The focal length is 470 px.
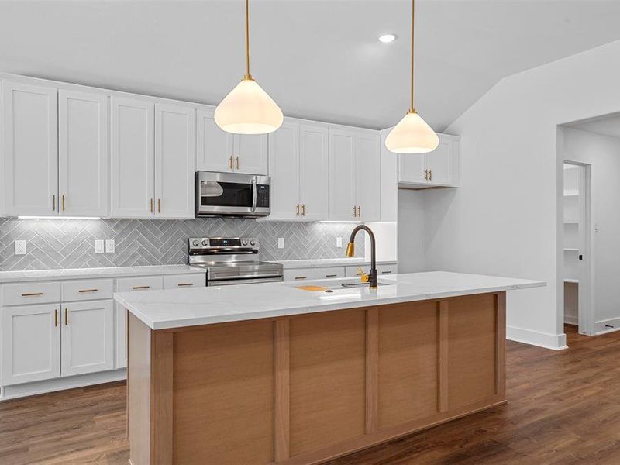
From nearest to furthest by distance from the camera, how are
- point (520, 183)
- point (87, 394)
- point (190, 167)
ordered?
1. point (87, 394)
2. point (190, 167)
3. point (520, 183)

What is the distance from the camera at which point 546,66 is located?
4900 mm

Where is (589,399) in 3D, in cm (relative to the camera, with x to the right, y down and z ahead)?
(207, 124, 339)

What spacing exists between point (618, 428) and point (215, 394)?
2.54 m

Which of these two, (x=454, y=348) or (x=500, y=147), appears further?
(x=500, y=147)

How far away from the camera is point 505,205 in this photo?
5.36 metres

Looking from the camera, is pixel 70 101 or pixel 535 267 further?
pixel 535 267

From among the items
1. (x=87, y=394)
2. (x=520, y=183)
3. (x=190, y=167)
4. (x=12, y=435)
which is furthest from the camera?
(x=520, y=183)

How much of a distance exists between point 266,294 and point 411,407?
117 centimetres

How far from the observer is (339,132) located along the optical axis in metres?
5.31

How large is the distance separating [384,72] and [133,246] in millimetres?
3029

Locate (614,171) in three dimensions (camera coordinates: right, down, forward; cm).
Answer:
(390, -78, 585)

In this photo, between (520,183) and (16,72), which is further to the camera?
(520,183)

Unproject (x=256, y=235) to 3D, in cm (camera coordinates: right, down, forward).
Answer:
(-59, 4, 510)

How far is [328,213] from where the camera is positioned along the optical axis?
5.23m

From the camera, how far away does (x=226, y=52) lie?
13.3 ft

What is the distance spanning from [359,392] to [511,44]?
147 inches

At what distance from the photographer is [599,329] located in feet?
18.4

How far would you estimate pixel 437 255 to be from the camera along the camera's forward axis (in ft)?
20.7

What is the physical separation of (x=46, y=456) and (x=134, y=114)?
2739 millimetres

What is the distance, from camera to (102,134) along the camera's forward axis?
3998 mm

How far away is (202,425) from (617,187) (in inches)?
235

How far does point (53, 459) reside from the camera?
2.58m
